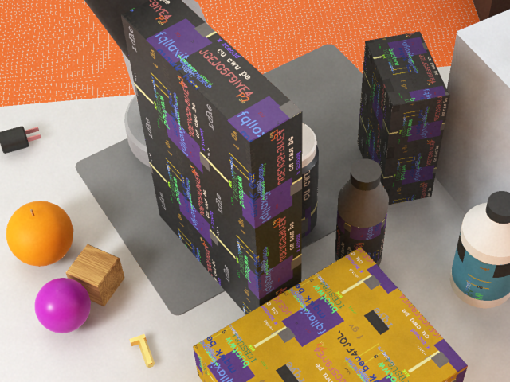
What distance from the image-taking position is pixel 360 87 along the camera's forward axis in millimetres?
1200

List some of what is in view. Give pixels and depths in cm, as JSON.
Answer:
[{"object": "ball", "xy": [62, 305], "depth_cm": 96.0}, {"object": "charger", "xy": [17, 138], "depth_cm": 114.4}]

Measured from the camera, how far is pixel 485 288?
0.971m

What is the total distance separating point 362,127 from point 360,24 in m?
1.574

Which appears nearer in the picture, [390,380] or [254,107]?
[254,107]

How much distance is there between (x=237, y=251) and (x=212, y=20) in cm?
181.6

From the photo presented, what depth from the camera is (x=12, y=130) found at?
3.778 ft

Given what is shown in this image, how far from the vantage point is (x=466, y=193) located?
105.3 cm

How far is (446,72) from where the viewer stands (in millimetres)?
1213

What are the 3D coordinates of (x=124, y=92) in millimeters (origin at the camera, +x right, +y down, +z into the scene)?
(-341, -257, 2490)

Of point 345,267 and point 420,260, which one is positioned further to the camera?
point 420,260

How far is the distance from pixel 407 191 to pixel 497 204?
172 mm

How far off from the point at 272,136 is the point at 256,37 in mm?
1873

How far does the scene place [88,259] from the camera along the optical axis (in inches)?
39.65

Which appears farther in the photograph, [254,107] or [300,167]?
[300,167]

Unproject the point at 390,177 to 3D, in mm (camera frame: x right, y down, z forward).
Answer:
(149, -14, 1045)

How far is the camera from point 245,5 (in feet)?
8.800

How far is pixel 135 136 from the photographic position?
3.661ft
